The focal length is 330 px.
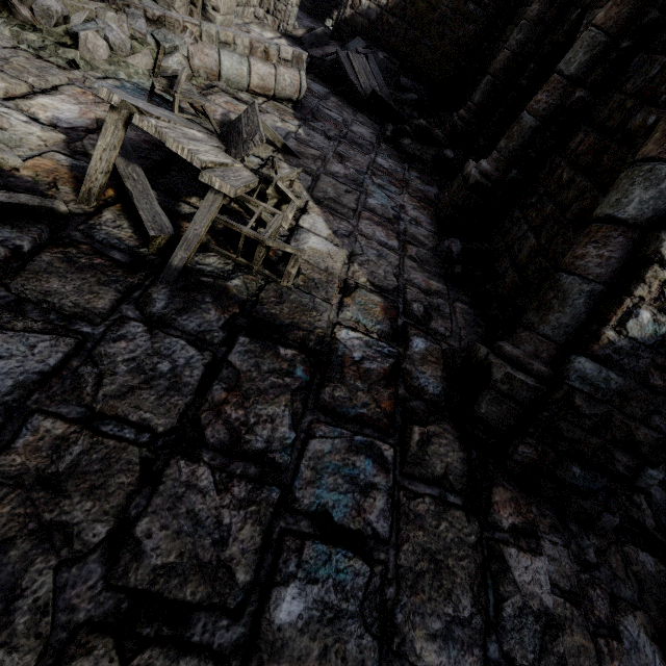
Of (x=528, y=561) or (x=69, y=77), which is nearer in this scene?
(x=528, y=561)

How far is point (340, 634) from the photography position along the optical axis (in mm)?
2184

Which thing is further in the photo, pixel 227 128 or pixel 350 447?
pixel 227 128

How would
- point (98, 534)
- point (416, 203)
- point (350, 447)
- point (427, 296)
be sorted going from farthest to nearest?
point (416, 203)
point (427, 296)
point (350, 447)
point (98, 534)

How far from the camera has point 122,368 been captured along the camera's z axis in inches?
105

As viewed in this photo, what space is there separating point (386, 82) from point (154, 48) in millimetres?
8915

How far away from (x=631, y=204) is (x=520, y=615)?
388cm

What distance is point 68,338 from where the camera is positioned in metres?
2.64

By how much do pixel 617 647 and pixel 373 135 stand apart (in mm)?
10820

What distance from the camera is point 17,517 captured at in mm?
1929

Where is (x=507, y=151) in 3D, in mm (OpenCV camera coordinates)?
(3278, -3415, 6262)

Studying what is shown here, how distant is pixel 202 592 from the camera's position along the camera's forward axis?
6.71 feet

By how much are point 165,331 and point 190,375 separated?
1.65ft

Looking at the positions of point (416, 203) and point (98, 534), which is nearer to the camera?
point (98, 534)

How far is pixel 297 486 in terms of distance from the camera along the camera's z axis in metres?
2.64

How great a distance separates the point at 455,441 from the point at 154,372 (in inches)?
120

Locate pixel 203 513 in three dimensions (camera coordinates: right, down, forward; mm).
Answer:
(-893, 1244, 2295)

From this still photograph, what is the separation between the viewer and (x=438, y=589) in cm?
259

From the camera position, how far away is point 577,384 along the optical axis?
10.8ft

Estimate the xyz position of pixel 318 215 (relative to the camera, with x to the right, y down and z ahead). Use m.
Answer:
(-0.23, -1.93, 5.48)

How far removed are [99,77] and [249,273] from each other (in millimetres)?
4623

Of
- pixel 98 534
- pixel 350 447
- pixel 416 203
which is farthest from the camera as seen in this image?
pixel 416 203

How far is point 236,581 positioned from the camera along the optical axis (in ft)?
7.03
